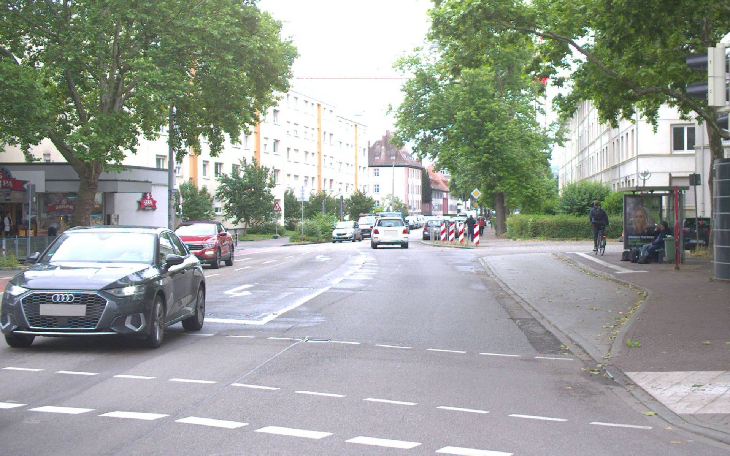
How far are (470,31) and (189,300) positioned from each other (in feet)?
71.1

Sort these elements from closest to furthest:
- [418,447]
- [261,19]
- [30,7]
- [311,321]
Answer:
[418,447] → [311,321] → [261,19] → [30,7]

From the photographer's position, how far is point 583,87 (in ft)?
153

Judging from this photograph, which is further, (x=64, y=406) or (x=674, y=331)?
(x=674, y=331)

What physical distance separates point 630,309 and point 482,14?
11752 millimetres

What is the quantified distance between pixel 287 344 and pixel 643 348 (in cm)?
444

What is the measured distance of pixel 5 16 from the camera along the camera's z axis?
6361cm

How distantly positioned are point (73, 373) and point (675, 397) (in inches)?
236

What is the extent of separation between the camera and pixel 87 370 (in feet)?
44.3

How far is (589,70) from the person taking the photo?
45.8m

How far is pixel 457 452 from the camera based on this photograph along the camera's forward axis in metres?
9.13

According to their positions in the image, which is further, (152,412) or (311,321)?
(311,321)

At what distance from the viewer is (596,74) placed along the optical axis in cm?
4512

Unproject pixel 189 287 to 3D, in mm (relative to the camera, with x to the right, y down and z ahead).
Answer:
(-2155, 790, 16209)

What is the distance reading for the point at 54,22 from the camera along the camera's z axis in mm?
63211

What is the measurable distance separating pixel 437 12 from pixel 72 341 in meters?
27.6

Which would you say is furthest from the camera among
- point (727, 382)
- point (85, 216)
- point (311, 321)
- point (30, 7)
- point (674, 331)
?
point (85, 216)

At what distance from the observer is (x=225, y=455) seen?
344 inches

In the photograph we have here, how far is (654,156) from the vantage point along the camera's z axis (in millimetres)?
75275

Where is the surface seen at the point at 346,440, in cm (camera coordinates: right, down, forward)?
(-12, 157, 946)

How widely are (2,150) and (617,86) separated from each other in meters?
36.8

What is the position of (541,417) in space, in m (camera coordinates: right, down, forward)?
(1.51, 1.63, 11.04)

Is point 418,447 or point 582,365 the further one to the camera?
point 582,365
